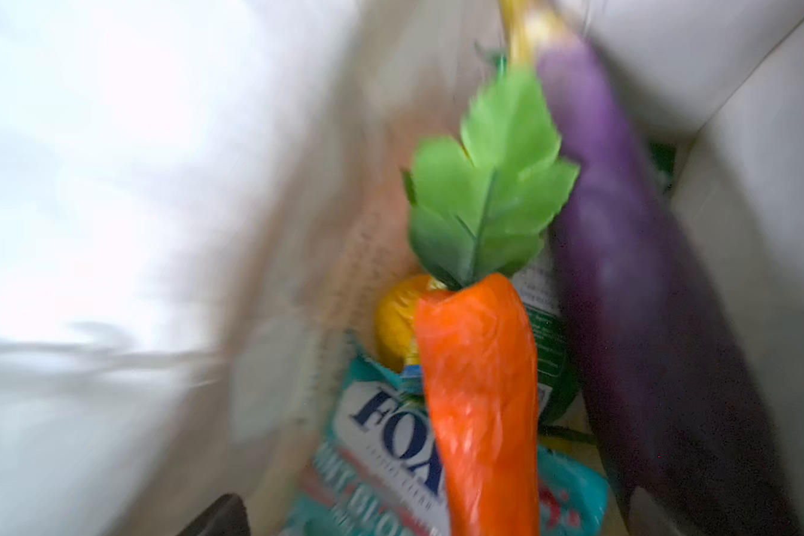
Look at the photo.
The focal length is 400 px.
<question>Wedging a spacer between the purple eggplant seen at (647,331) and the carrot seen at (486,430), should it be placed just left or right of the carrot seen at (486,430) in the image?</question>
<answer>Right</answer>
<question>Tap the carrot seen at (486,430) on its right side, camera view. Does the carrot seen at (486,430) end up closer or farther, relative to the purple eggplant seen at (647,331)?</question>
<answer>Farther</answer>
